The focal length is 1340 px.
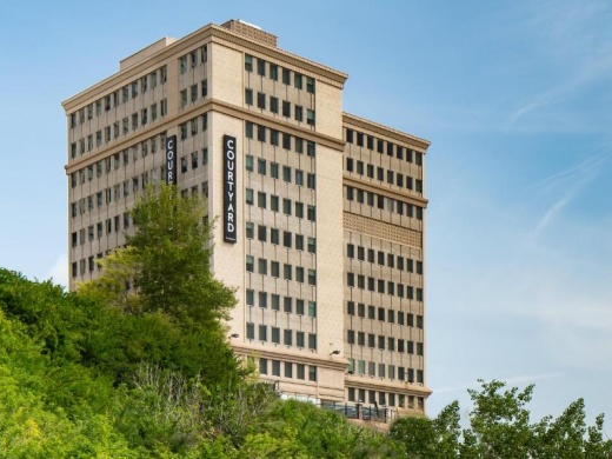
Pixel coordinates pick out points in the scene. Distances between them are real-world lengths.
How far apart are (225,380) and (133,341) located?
5.66 meters

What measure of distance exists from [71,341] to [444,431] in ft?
56.8

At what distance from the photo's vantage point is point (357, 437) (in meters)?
56.7

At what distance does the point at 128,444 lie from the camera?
4534 cm

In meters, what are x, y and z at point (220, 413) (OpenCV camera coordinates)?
(-3.38, 7.31, 53.19)

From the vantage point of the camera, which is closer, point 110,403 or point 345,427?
point 110,403

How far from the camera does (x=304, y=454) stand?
4973cm

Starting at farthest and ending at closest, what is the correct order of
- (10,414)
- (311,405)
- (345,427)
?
(311,405) > (345,427) > (10,414)

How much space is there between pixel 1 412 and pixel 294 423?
22689 mm

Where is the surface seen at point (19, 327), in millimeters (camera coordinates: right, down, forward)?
(-11739, 4027, 55138)

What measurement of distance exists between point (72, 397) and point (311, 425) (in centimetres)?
1223

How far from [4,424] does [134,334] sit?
27.1m

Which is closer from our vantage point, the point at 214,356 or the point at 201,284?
the point at 214,356

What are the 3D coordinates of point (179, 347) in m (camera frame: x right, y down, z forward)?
(-6.08, 5.69, 64.54)

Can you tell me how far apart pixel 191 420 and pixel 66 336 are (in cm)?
975

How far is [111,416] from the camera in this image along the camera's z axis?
48.9 meters

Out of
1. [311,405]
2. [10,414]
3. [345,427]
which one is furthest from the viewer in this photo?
[311,405]

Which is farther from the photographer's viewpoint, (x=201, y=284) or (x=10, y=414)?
(x=201, y=284)

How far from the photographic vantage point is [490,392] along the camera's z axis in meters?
60.7

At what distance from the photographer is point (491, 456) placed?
59.2m

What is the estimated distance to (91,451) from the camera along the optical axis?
37748 millimetres

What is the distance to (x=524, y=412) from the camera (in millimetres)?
60158

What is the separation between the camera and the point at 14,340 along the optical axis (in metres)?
51.6
